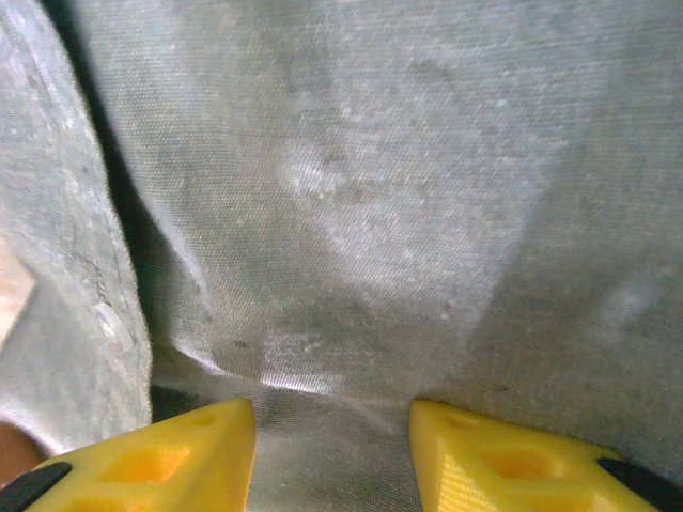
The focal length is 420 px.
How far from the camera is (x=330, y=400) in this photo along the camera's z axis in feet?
0.303

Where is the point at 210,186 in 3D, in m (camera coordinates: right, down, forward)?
(-0.024, -0.013, 0.077)

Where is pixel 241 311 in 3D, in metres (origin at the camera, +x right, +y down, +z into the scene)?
(-0.020, 0.011, 0.086)

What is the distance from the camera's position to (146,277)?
0.324 ft

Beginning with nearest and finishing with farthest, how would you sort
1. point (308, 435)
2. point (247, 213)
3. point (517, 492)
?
point (517, 492)
point (247, 213)
point (308, 435)

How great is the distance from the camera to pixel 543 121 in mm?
58

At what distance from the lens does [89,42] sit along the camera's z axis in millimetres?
76

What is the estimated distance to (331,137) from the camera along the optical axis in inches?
2.62

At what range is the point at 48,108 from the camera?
0.284 ft

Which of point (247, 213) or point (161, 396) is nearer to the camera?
point (247, 213)

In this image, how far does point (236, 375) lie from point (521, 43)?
3.31 inches

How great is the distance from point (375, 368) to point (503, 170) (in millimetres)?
45

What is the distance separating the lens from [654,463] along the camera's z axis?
0.219ft

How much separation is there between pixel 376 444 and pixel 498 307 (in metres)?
0.044

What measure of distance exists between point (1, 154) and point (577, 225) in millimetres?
120

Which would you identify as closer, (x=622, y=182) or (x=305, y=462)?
(x=622, y=182)

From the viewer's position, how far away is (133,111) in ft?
0.254

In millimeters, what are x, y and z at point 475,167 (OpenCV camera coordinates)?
(20, -13, 62)

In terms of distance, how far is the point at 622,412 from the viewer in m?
0.067

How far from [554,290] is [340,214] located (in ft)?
0.120

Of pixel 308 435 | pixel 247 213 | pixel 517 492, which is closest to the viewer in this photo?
pixel 517 492

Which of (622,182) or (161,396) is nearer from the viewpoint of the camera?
(622,182)
